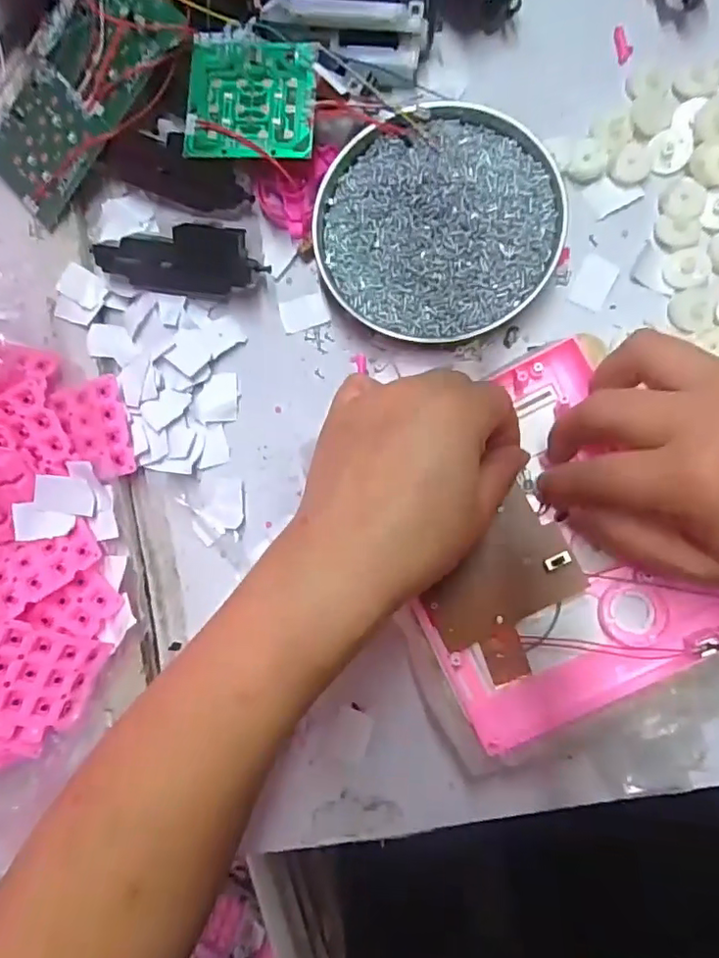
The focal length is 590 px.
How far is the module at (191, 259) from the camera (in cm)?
35.2
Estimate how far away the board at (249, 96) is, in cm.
33.1
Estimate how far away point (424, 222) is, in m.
0.32
